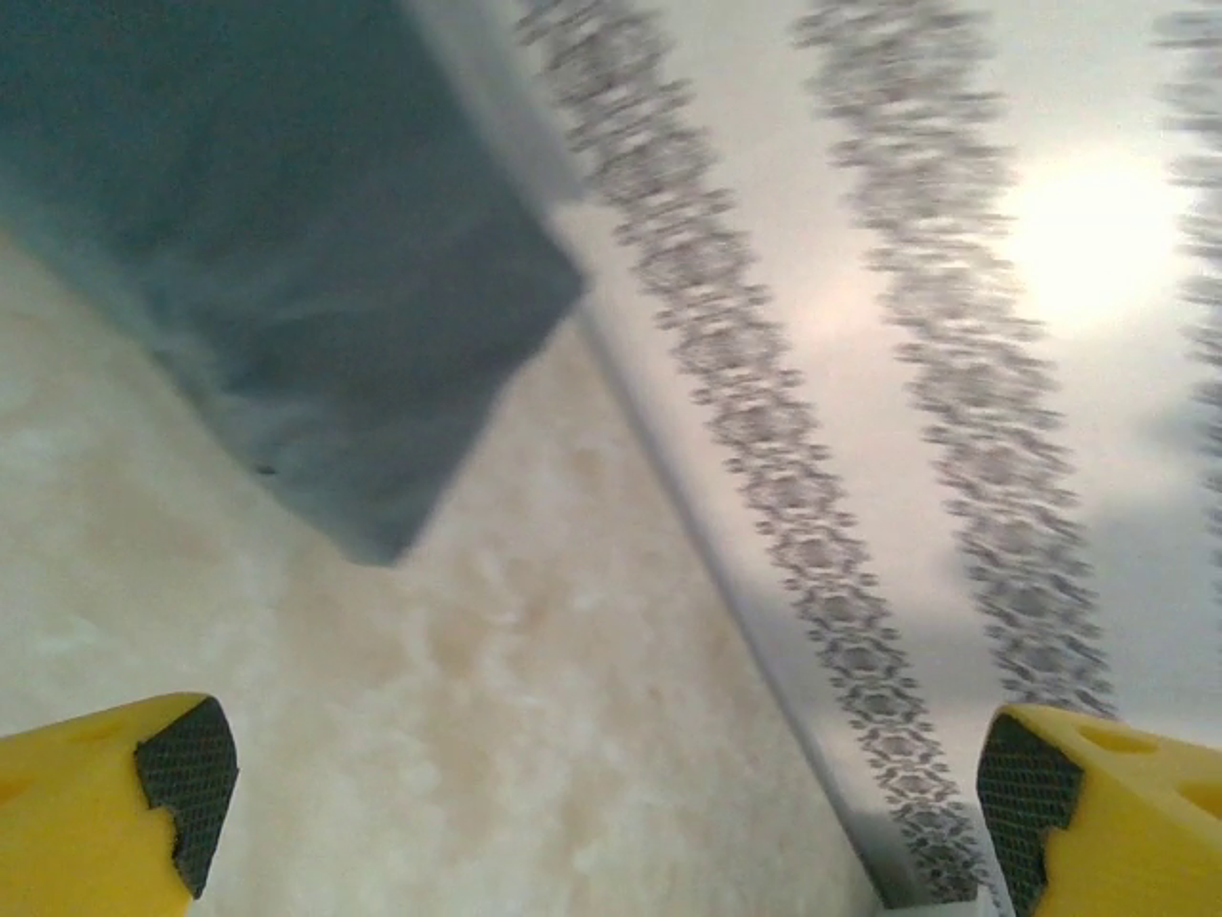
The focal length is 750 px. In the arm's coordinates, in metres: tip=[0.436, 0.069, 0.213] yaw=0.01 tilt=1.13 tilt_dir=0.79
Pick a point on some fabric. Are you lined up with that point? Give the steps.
Fabric: pixel (260, 180)
Spot straight below the gripper: left of the image
Error right in the image ≈ 0.041 m
Error up in the image ≈ 0.168 m
Image right, in the arm's axes = (cos(yaw), sin(yaw)) = (cos(0.01), sin(0.01)) = (1.000, 0.010)
Image up, in the arm's axes = (-sin(yaw), cos(yaw)) = (-0.010, 1.000)
Move = error right × image right + error up × image up = 0.041 × (1.000, 0.010) + 0.168 × (-0.010, 1.000) = (0.039, 0.168) m
Target = tip + move = (0.436, 0.069) + (0.039, 0.168) = (0.475, 0.237) m
Distance to move = √(0.039² + 0.168²) = 0.172 m
Lined up (within 0.02 m)? 0.172 ≥ 0.02, so no
